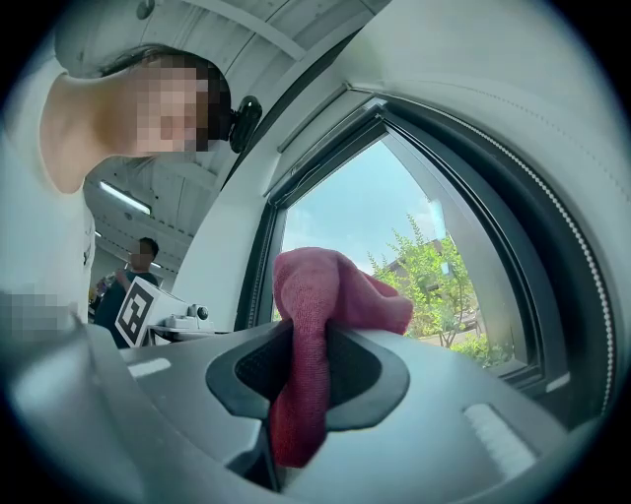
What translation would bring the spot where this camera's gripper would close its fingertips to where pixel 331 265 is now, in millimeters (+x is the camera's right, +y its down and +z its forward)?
(20, -40, 5)

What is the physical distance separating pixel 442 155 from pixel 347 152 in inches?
16.95

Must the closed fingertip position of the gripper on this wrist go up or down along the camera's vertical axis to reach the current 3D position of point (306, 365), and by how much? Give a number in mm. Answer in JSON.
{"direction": "down", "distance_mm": 25}

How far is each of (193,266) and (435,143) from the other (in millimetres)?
757

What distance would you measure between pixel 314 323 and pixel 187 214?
306.3 centimetres

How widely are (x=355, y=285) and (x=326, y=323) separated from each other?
34 millimetres

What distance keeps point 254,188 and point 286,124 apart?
2.258 ft

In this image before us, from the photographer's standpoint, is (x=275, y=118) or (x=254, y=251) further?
(x=275, y=118)

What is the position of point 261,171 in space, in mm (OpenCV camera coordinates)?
(-354, -511, 893)

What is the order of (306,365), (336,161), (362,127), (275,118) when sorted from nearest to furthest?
(306,365) → (362,127) → (336,161) → (275,118)

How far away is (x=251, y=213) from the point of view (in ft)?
2.362

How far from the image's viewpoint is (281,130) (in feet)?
3.356

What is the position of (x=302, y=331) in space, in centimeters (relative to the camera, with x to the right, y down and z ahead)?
(-0.9, 5.6, 9.3)

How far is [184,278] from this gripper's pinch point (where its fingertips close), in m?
0.511

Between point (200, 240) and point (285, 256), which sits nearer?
point (285, 256)

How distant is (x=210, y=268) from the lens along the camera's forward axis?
47.5 centimetres

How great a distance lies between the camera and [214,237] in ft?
1.738

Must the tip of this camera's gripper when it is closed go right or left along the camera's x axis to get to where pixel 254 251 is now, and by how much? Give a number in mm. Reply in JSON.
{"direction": "left", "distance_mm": 261}

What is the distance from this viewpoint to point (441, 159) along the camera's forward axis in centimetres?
21.2

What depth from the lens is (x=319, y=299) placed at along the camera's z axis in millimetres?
100

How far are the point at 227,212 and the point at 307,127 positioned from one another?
34.43 inches

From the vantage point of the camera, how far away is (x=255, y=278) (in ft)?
1.849

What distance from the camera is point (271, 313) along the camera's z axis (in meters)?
0.543

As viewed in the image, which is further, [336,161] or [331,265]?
[336,161]

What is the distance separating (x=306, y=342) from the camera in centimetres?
9.0

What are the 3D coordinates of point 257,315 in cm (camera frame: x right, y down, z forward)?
(-21.1, 24.7, 50.1)

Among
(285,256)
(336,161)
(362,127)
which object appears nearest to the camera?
(285,256)
